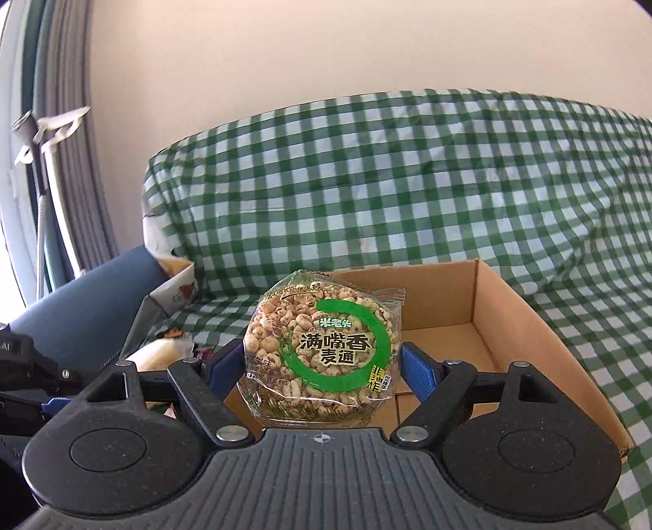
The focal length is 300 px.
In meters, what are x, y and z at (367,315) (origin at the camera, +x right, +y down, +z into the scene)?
(0.018, 0.017, 0.122)

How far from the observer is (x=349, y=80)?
680 mm

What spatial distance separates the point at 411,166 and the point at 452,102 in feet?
0.62

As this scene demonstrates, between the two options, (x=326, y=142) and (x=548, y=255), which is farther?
(x=326, y=142)

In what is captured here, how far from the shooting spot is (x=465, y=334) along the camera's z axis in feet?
1.32

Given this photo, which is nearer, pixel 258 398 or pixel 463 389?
pixel 463 389

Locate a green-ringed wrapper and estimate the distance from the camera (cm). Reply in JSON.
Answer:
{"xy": [324, 347], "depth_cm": 11.6}

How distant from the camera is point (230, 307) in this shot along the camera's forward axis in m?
0.67

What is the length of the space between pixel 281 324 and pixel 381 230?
20.96 inches

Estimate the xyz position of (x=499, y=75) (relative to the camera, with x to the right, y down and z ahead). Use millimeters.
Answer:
(478, -538, 592)

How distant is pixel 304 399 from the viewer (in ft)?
0.35

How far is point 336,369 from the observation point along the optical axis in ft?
0.37

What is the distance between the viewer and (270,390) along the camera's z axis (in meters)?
0.11

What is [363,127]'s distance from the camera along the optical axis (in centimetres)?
59.5

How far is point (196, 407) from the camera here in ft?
0.21

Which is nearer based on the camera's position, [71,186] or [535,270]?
[535,270]

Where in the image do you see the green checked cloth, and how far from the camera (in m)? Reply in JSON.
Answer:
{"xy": [408, 184], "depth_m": 0.597}

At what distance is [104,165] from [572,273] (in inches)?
57.32

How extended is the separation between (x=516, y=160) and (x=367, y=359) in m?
0.66
